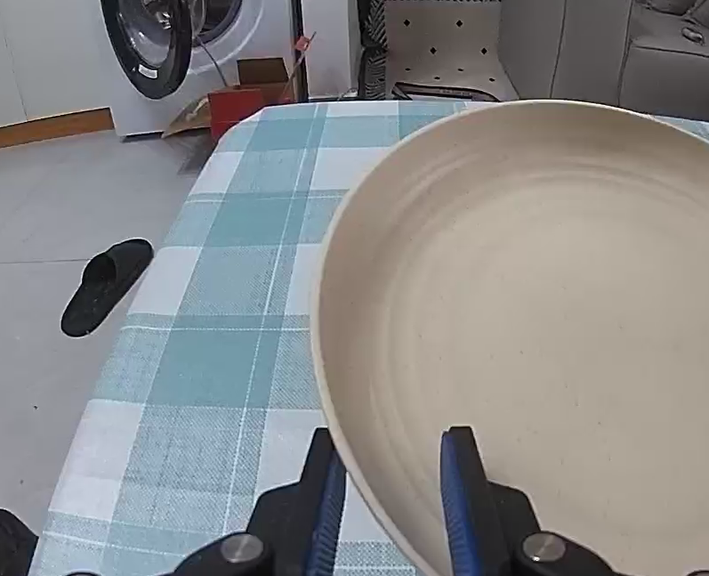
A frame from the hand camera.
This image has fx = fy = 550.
lens-to-large cream plate at pixel [604, 334] distance ... 15.5 centimeters
lens-to-spot at [410, 409] distance ... 13.9 centimeters
lens-to-spot at [413, 68] distance ... 189.2 centimeters
